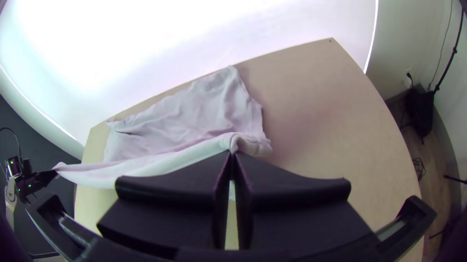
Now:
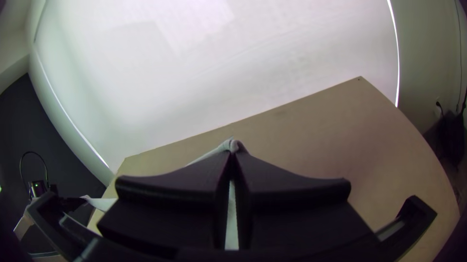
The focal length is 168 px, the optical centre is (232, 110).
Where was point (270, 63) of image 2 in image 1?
[234, 17]
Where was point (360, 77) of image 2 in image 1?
[332, 38]
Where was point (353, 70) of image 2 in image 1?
[325, 29]
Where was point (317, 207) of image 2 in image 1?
on the gripper
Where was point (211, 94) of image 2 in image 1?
[169, 52]
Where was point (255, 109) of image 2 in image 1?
[217, 64]
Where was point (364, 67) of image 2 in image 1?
[337, 28]
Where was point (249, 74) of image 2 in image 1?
[210, 28]
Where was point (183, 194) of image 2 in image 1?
on the gripper
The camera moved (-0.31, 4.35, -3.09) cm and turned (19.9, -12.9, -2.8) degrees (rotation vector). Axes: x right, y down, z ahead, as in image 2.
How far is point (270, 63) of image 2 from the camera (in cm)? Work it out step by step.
Match in image 1: (234, 17)
Lens distortion: too large to triangulate
Depth by eye ≈ 49.8 cm
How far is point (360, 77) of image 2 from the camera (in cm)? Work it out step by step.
Match in image 1: (332, 38)
Lens distortion: too large to triangulate
Depth by eye ≈ 42.3 cm
